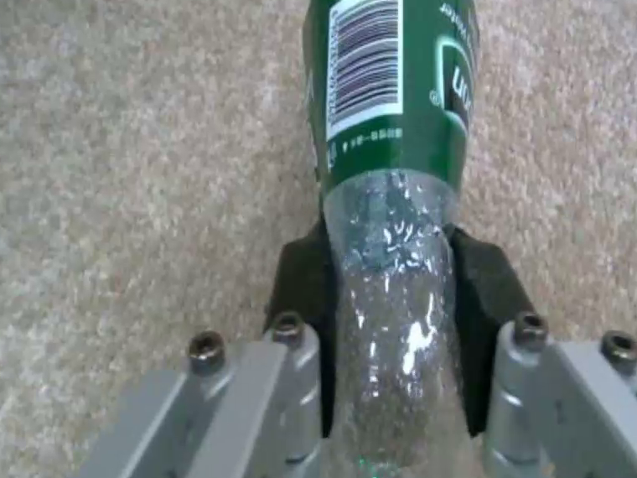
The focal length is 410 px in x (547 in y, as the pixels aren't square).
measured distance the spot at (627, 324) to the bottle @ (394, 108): 4.5 inches.
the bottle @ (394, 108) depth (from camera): 4.2 inches.
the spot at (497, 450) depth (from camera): 3.5 inches.
